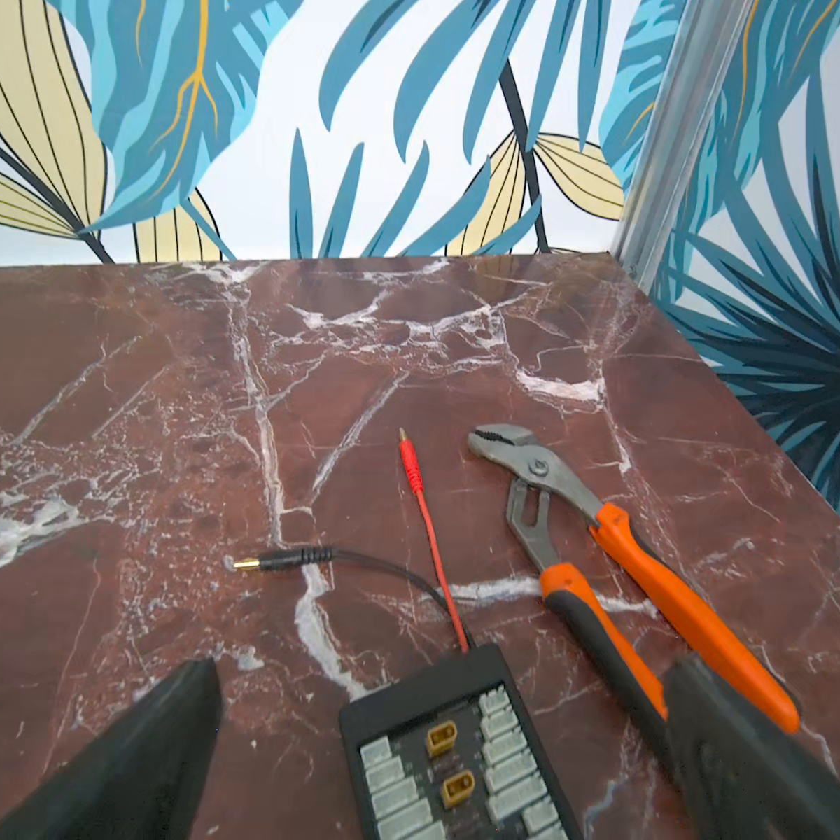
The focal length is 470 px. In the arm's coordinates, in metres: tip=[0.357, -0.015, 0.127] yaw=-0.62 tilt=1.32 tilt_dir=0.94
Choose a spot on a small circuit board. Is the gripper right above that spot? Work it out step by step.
Small circuit board: at (448, 762)
Where the gripper would land: (421, 808)
Gap right in the picture: about 0.009 m
Gap up in the picture: about 0.013 m
Picture right, in the arm's axes = (cos(yaw), sin(yaw)) = (cos(-0.62), sin(-0.62)) = (0.814, -0.581)
Picture up, in the arm's axes = (-sin(yaw), cos(yaw)) = (0.581, 0.814)
Move = gap right * picture right + gap up * picture up = 0.009 * (0.814, -0.581) + 0.013 * (0.581, 0.814) = (0.015, 0.005) m
New position = tip + move = (0.357, -0.015) + (0.015, 0.005) = (0.372, -0.010) m
Distance to move = sqrt(0.015^2 + 0.005^2) = 0.016 m
Lined up (within 0.02 m)? 0.016 < 0.02, so yes
